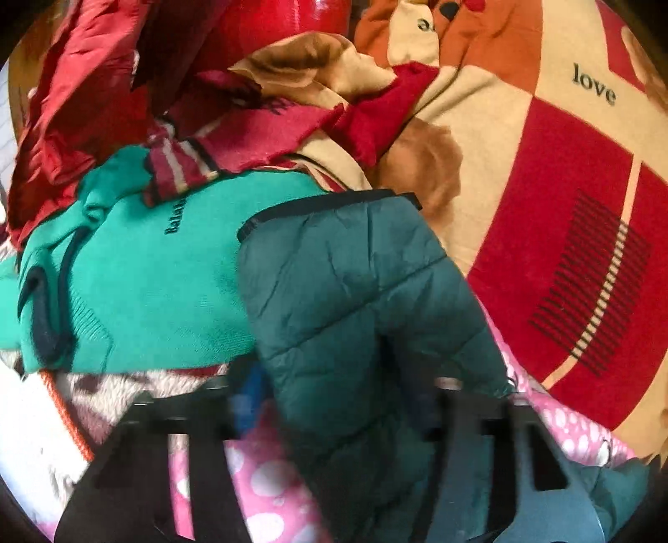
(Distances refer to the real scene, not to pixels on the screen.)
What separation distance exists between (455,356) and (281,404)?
8.4 centimetres

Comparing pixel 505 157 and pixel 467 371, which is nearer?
pixel 467 371

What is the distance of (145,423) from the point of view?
0.05 metres

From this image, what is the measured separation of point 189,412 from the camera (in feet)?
0.20

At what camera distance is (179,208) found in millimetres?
128

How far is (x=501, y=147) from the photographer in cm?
17.0

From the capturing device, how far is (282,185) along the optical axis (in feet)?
0.50

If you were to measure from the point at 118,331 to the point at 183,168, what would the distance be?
0.11 m

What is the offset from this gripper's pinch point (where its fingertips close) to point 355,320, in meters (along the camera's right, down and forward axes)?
(0.010, -0.016, -0.027)

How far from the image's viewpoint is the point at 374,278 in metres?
0.11

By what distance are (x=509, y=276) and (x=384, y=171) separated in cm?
14.7

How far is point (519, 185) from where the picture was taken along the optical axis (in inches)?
6.51

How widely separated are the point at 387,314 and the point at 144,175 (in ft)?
0.57

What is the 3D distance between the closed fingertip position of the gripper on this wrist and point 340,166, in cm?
11.7

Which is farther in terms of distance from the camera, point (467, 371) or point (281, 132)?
point (281, 132)

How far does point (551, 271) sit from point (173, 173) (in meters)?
0.29

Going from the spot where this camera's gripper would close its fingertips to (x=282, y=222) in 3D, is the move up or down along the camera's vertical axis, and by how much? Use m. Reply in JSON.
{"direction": "up", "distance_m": 0.057}

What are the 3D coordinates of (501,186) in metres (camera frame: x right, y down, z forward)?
(0.143, -0.073, 0.174)

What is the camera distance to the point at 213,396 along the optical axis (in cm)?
7.1

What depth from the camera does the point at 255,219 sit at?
111 mm

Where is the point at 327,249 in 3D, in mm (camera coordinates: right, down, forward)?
(-2, -11, 110)

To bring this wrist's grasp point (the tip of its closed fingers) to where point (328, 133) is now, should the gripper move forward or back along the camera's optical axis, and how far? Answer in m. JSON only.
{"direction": "forward", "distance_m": 0.055}

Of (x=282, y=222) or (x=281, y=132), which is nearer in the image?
(x=282, y=222)

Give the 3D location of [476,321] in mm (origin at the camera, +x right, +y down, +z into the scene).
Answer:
(77, 25, 120)

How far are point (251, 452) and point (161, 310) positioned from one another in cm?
7.8
